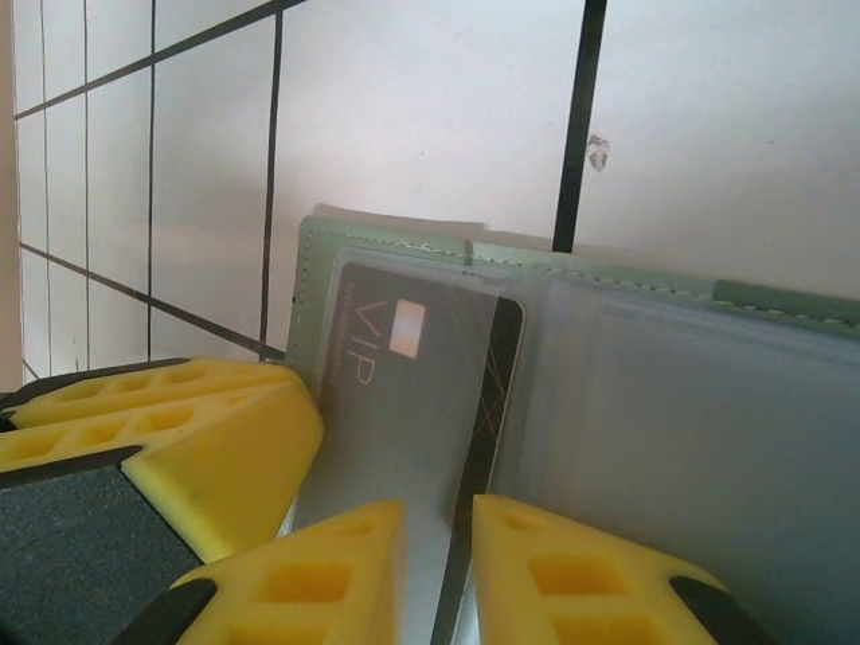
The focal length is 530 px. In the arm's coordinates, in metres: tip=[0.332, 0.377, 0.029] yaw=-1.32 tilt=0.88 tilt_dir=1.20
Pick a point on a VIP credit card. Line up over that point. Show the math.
VIP credit card: pixel (413, 379)
Going straight down, the gripper lands at: (495, 502)
Gap right in the image ≈ -0.018 m
Gap up in the image ≈ 0.023 m
Image right, in the arm's axes = (cos(yaw), sin(yaw)) = (cos(-1.32), sin(-1.32)) = (0.248, -0.969)
Image up, in the arm's axes = (-sin(yaw), cos(yaw)) = (0.969, 0.248)
Move = gap right × image right + gap up × image up = -0.018 × (0.248, -0.969) + 0.023 × (0.969, 0.248) = (0.018, 0.023) m
Target = tip + move = (0.332, 0.377) + (0.018, 0.023) = (0.350, 0.400) m
Distance to move = √(0.018² + 0.023²) = 0.029 m
Lined up already (within 0.02 m)? 0.029 ≥ 0.02, so no
